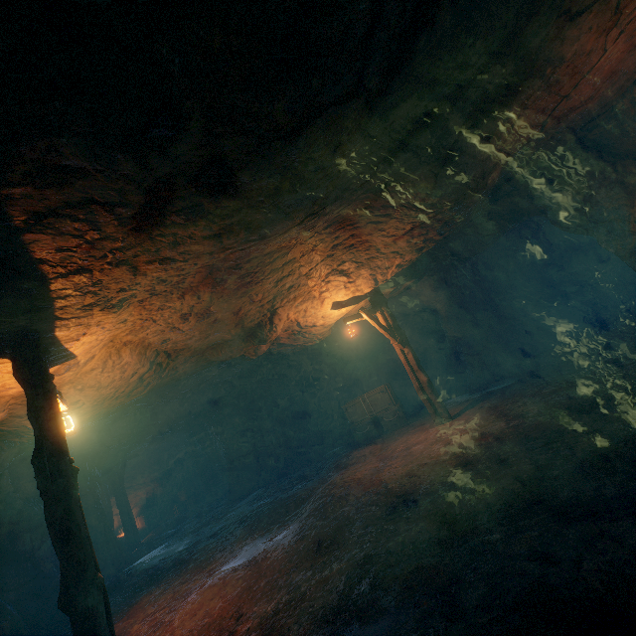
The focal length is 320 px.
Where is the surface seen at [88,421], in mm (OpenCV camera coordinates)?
(-6438, 2919, 8938)

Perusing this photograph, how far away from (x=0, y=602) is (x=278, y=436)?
9903 millimetres

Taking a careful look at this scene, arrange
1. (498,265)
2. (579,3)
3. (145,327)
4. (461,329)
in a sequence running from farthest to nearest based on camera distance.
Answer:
(498,265), (461,329), (145,327), (579,3)

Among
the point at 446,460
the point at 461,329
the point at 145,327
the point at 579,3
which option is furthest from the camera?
the point at 461,329

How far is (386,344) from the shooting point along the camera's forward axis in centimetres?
1672

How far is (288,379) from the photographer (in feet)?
55.1

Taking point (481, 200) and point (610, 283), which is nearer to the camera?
point (481, 200)

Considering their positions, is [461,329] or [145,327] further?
[461,329]

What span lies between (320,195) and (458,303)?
32.8ft

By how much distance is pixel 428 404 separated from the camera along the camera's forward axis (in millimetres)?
9812

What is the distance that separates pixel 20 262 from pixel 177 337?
15.6 ft

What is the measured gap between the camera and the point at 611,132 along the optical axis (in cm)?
780

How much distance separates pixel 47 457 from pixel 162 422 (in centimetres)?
1126

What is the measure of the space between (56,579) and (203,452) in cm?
1078

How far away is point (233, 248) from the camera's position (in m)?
5.49

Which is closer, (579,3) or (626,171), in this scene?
(579,3)

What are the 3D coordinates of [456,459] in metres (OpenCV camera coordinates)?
(2.80, 2.86, 6.42)

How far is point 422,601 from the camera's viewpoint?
9.98 feet

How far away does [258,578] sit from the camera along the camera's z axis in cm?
525

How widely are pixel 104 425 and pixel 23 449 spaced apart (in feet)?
12.8

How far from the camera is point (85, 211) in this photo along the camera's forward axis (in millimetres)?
3111

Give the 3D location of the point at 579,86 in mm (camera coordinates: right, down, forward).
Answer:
(4545, -4010, 5520)

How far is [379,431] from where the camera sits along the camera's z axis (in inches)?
520
